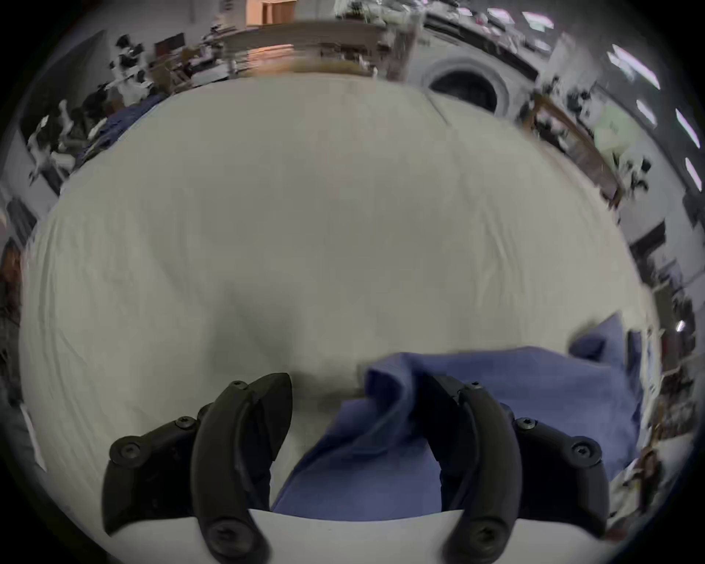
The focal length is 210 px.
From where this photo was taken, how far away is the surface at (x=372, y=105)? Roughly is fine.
19 cm

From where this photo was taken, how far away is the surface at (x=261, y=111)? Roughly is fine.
17 cm

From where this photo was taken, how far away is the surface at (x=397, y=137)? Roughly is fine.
17 cm

